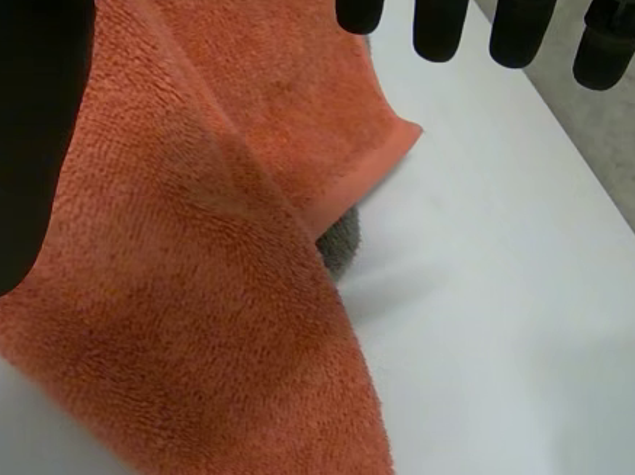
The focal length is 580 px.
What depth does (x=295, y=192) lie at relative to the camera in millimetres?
285

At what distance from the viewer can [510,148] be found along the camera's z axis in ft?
1.661

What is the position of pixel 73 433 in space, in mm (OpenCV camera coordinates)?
(-81, 65, 189)

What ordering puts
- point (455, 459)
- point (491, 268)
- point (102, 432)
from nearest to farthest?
point (102, 432)
point (455, 459)
point (491, 268)

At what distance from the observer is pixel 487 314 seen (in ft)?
1.114

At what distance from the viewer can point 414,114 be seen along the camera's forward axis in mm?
423

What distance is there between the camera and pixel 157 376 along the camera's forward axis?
20.3cm

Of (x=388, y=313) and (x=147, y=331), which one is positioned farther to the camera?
(x=388, y=313)

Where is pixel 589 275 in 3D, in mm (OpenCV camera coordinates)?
(226, 31, 468)

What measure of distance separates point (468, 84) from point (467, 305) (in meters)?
0.269

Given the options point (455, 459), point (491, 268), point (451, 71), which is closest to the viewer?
point (455, 459)

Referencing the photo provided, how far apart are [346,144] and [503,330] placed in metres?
0.146

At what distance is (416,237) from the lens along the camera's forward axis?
336 mm

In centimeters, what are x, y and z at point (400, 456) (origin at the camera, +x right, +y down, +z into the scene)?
(3.7, 9.8, 25.2)

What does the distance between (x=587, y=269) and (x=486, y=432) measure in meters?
0.243

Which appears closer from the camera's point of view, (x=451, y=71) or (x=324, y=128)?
(x=324, y=128)

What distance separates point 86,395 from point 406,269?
181mm

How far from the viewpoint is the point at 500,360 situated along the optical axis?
12.78 inches

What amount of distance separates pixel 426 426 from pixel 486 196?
208 millimetres

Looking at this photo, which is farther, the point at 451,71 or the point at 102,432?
the point at 451,71

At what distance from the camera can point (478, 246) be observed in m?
0.374

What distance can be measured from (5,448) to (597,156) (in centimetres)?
63.3

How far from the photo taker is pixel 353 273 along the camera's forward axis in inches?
11.46
